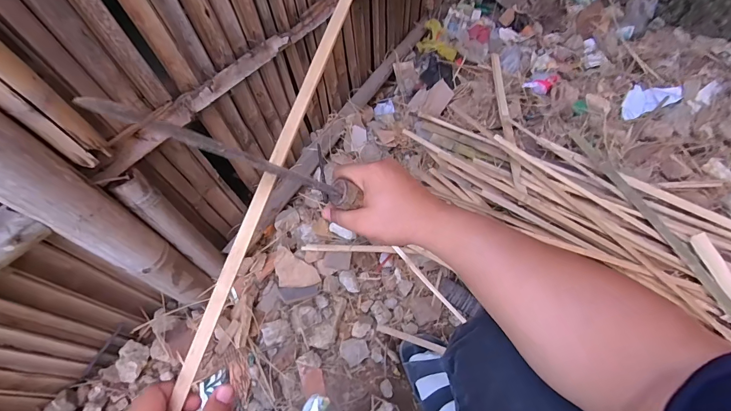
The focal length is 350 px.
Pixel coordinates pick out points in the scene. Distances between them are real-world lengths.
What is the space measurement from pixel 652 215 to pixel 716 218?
15.3cm

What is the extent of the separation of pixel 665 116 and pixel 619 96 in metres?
0.13

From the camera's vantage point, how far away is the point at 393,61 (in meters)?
1.07

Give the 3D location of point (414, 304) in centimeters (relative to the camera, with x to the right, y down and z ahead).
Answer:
(10.6, 21.7, 76.9)

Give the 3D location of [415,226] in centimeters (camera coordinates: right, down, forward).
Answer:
(4.8, 2.1, 34.0)

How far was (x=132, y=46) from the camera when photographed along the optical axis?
0.48 m

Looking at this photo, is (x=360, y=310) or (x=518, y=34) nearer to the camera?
(x=360, y=310)

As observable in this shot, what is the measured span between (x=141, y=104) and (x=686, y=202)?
1.09 metres

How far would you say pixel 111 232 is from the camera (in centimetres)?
49.5

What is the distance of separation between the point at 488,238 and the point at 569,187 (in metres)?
0.60

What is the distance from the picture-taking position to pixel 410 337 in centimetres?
69.8

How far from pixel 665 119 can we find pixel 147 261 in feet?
3.97

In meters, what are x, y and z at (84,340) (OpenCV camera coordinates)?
(-0.500, 0.241, 0.622)

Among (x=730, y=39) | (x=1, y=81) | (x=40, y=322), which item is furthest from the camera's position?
(x=730, y=39)

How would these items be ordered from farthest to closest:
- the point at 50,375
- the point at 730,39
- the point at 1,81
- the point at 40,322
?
the point at 730,39 > the point at 50,375 > the point at 40,322 > the point at 1,81

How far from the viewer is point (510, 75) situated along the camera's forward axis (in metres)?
1.03

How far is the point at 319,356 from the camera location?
706 mm

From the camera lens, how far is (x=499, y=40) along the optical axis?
111.8cm

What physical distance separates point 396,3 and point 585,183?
0.70 m

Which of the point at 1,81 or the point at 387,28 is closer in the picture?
the point at 1,81

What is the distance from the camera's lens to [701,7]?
1.07m

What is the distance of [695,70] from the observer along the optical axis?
102.3cm

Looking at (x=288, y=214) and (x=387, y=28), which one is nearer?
(x=288, y=214)
